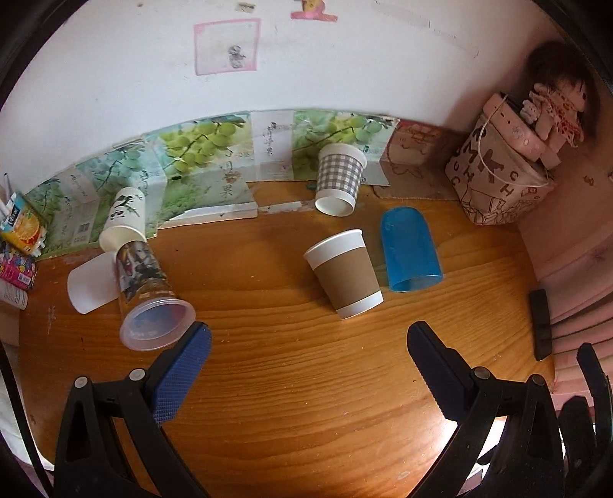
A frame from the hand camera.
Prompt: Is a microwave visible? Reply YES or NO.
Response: NO

Prompt: Tell which is farther away: the surface at <398, 319> or the surface at <244, 429>.
Response: surface at <398, 319>

Prompt: Need depth of the brown cup at <347, 274> from the camera. Give it in cm. Just the number.
Response: 23.4

Prompt: The surface at <187, 378>: less than 20 cm from camera? Reply YES or NO.
Response: YES

